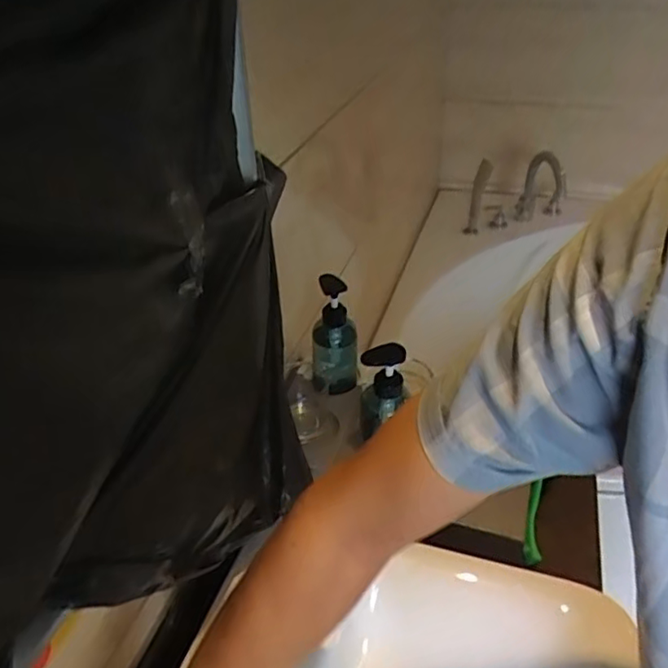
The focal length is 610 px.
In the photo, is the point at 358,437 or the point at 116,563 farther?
the point at 358,437

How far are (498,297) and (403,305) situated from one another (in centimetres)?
36.4

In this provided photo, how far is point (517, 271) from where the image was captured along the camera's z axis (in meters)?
1.942

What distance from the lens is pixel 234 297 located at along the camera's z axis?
1.922 ft

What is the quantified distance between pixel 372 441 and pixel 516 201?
1.785 metres

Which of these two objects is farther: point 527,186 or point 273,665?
point 527,186

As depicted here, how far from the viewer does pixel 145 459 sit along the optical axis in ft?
1.448

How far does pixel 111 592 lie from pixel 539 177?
192.5 centimetres

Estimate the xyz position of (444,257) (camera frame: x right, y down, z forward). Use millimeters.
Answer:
(348, -240, 1924)

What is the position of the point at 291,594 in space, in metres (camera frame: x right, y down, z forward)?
(-0.028, 0.171, 0.401)

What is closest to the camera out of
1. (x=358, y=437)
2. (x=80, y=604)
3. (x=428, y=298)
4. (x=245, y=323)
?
(x=80, y=604)

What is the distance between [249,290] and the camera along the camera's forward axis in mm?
623

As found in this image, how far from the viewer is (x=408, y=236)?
6.924 ft

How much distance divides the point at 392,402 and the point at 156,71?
1.522 feet

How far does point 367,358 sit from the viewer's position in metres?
0.696

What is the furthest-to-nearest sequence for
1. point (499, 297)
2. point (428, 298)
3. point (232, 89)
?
point (499, 297)
point (428, 298)
point (232, 89)

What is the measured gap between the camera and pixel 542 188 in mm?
2026

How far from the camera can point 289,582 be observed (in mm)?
400

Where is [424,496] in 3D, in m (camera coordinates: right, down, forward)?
(0.056, 0.100, 0.375)

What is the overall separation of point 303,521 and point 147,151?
0.945 ft

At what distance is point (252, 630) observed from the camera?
40.4 centimetres

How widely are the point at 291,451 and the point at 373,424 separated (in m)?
0.111

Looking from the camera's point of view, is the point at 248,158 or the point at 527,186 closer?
the point at 248,158
